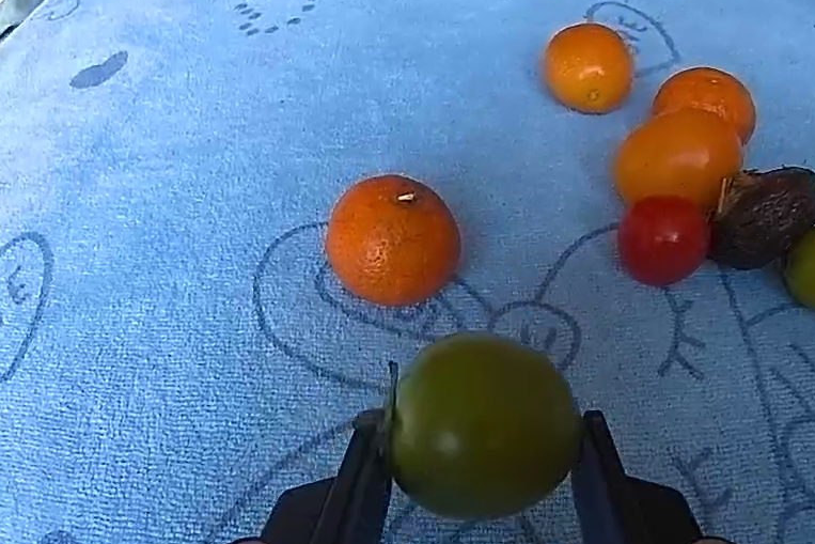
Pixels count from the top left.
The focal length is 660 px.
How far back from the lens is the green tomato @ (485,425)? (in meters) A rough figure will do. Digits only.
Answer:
0.10
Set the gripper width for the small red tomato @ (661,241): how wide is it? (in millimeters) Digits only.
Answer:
29
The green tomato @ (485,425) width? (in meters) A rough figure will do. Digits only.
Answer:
0.03
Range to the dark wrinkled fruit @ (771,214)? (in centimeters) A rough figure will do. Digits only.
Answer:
18
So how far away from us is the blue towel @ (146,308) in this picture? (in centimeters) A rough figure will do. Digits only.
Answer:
19
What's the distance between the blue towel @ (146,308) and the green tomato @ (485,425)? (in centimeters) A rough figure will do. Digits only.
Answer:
14
